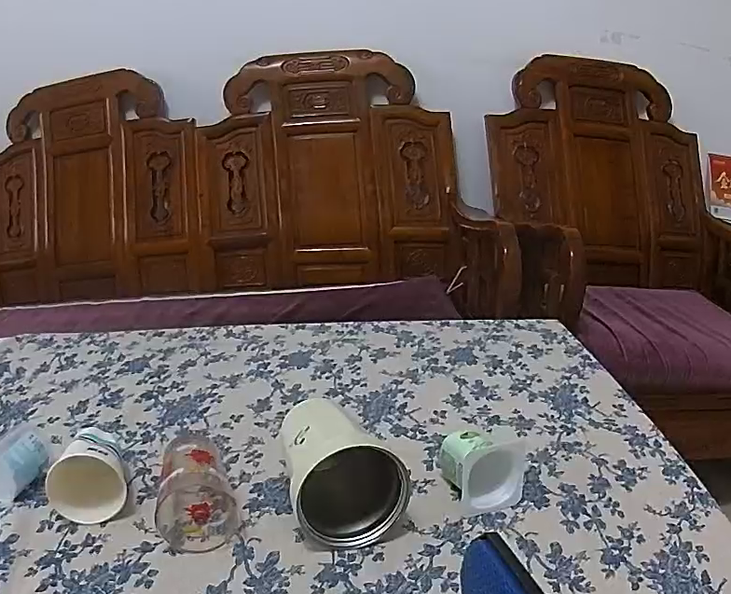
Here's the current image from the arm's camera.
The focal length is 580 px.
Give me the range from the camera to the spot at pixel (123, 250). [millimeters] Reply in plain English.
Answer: The z-distance from the camera to the spot at pixel (123, 250) is 1523 mm.
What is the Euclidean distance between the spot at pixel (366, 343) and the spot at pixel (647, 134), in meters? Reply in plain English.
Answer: The actual distance between the spot at pixel (366, 343) and the spot at pixel (647, 134) is close to 1.247 m.
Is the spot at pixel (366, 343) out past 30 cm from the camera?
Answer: yep
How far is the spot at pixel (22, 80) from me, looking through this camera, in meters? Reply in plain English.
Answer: Looking through the camera, the spot at pixel (22, 80) is about 1.499 m away.
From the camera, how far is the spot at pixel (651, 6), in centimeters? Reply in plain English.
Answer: The estimated depth of the spot at pixel (651, 6) from the camera is 150.9 cm.
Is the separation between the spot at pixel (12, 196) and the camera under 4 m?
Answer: yep
